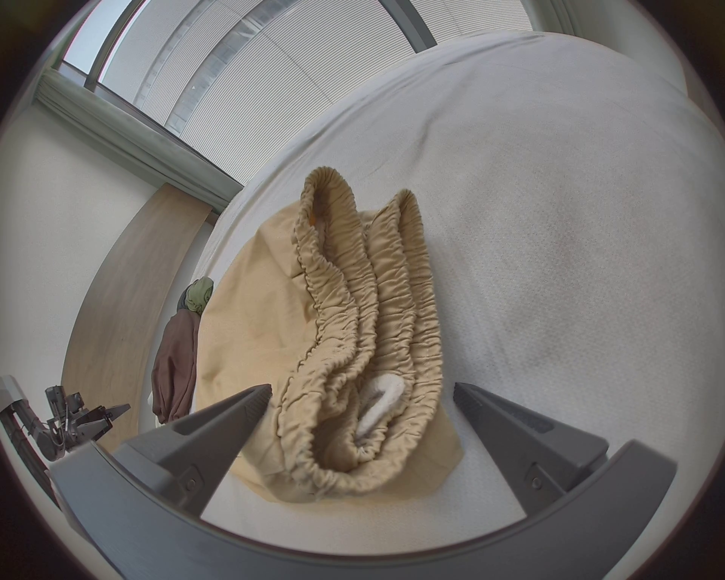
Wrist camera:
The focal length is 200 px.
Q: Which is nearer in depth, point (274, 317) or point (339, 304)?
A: point (339, 304)
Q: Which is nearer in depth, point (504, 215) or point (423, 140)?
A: point (504, 215)
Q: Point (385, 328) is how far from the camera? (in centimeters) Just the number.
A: 8.9
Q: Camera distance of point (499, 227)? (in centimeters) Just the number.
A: 9.3
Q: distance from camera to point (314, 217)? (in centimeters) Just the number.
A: 10.3
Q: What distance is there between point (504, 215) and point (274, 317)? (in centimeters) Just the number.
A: 16.6
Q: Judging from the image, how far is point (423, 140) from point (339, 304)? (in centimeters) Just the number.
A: 18.6
